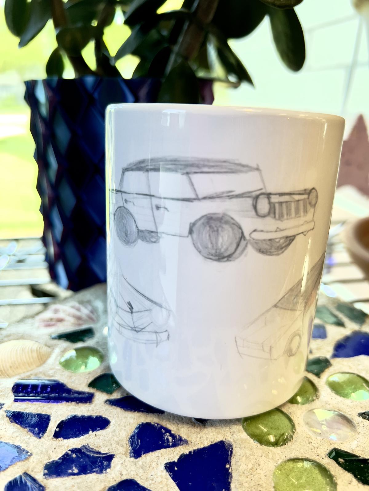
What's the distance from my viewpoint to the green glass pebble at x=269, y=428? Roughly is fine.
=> 7 in, roughly.
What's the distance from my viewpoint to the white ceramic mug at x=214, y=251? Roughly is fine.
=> 6 in, roughly.
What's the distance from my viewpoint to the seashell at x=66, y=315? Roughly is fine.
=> 10 in, roughly.
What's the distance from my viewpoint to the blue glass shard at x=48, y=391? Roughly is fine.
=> 8 in, roughly.
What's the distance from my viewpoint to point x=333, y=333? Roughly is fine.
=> 9 in, roughly.
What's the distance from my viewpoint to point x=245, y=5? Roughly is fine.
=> 9 in, roughly.
